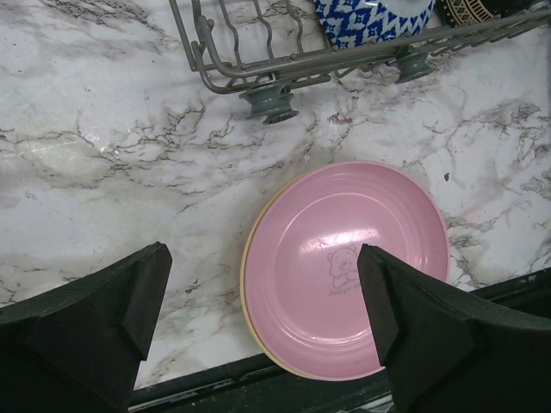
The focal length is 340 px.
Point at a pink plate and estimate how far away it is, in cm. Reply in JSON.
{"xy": [305, 307], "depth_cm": 31.1}
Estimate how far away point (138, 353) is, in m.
0.118
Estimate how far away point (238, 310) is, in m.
0.302
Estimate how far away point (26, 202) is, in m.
0.241
